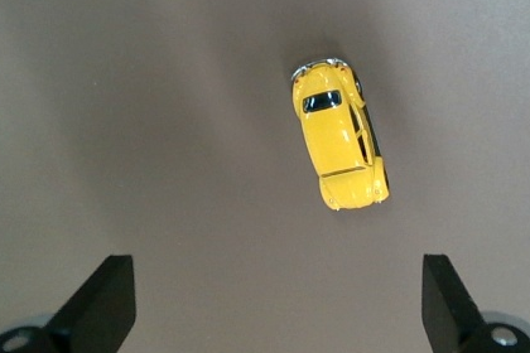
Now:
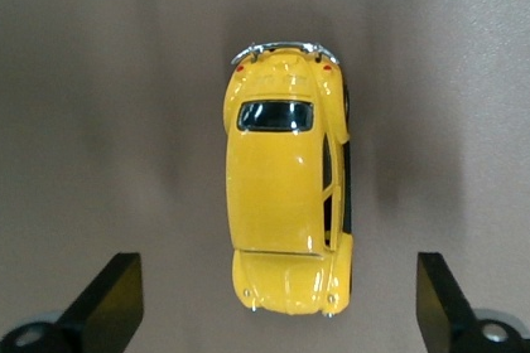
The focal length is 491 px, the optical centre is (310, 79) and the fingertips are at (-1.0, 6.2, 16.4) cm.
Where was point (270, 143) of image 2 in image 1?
[322, 116]
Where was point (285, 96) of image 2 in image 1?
[324, 90]
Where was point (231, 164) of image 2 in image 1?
[306, 133]
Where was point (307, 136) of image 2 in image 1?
[341, 108]
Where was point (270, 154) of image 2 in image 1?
[324, 122]
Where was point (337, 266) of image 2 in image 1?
[376, 173]
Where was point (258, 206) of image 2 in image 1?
[325, 150]
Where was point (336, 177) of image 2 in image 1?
[362, 125]
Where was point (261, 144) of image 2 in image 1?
[318, 118]
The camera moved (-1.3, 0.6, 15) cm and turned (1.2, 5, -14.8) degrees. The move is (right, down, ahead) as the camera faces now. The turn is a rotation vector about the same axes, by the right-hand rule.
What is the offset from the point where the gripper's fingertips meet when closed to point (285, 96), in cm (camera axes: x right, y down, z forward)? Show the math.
Same point in image 1: (324, 90)
Lens distortion: small
Corrected for the turn = (324, 90) rotated by (-1.2, -5, 14.8) degrees = (277, 98)
Parallax in x = 277 - 285 = -8 px, too small to triangulate
Estimated depth ≈ 16.9 cm
Right of the camera = (x - centre x) · depth / focal length = (285 - 310) · 16.9 / 491 = -0.9 cm
Down from the camera = (y - centre y) · depth / focal length = (96 - 79) · 16.9 / 491 = 0.6 cm
From the fingertips = (right, down, depth) - fingertips = (-0.9, 0.6, 16.9) - (-1.0, 6.2, 16.4) = (0.1, -5.6, 0.5) cm
Between the fingers? no
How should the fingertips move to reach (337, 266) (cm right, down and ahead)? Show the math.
Same point in image 1: (376, 173)
Lens distortion: small
Corrected for the turn = (376, 173) rotated by (-1.2, -5, 14.8) degrees = (306, 191)
Parallax in y = 191 - 266 = -75 px
Pixels from centre = 191 - 79 = 112 px
Depth = (focal length · move down - pixels from centre · move ahead) / parallax = (491 · 0.6 - 112 · 15) / (-75) = (294.6 - 1680) / (-75) = -1385.4 / (-75) = 18.5 cm
Right of the camera = (x - centre x) · depth / focal length = (337 - 310) · 18.5 / 491 = 1.0 cm
Down from the camera = (y - centre y) · depth / focal length = (266 - 79) · 18.5 / 491 = 7.0 cm
From the fingertips = (right, down, depth) - fingertips = (1.0, 7.0, 18.5) - (-1.0, 6.2, 16.4) = (2.0, 0.8, 2.1) cm
Between the fingers? no
